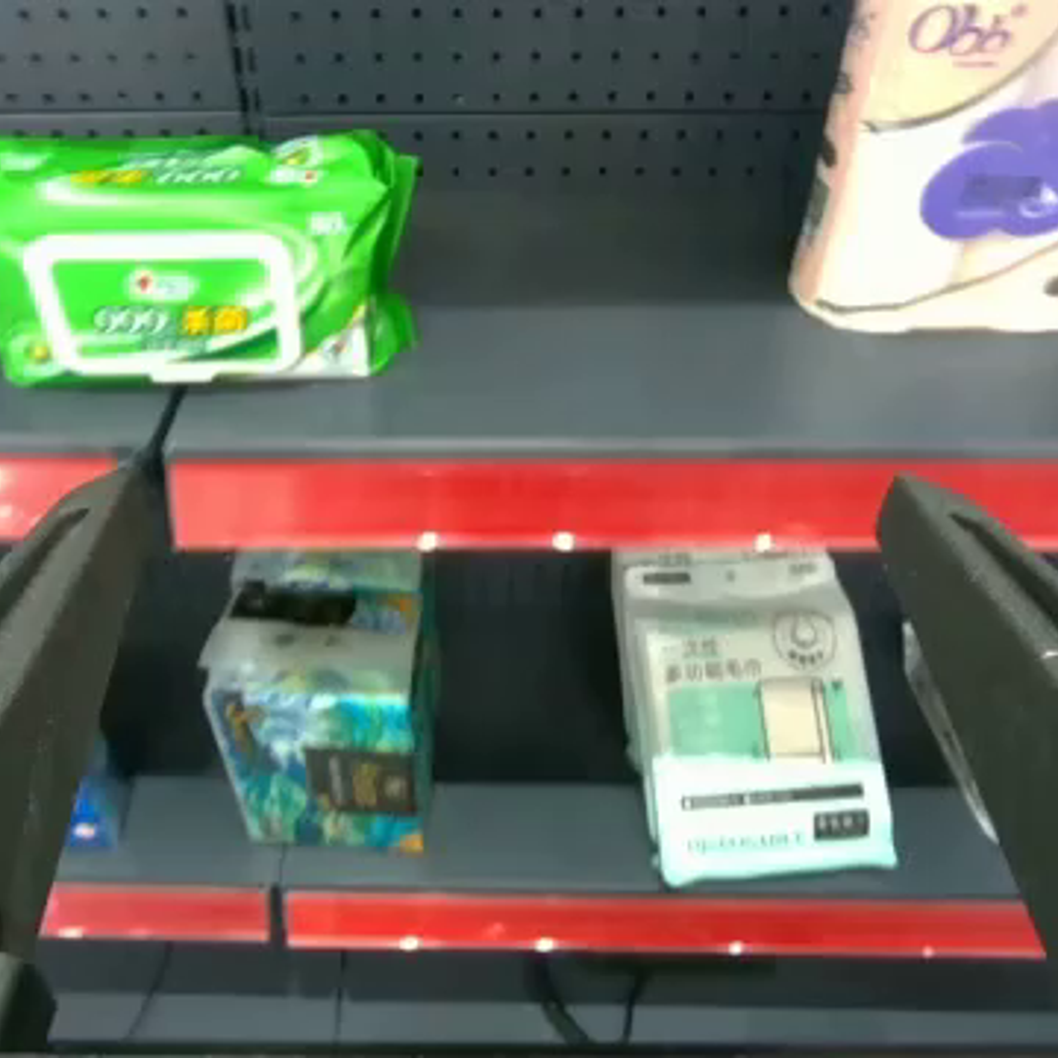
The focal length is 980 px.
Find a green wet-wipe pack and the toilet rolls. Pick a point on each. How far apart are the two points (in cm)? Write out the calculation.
Green wet-wipe pack: pixel (166, 260), depth ≈ 42.8 cm
Toilet rolls: pixel (1000, 163), depth ≈ 44.4 cm
Offset in the image plane ≈ 38.2 cm
Depth offset = 44.4 - 42.8 = 1.6 cm
Straight-line distance = √(offset in the image plane² + depth offset²) = √(38.2² + 1.6²) = 38.2 cm
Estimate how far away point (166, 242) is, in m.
0.423
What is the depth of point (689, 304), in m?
0.541
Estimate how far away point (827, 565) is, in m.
0.787
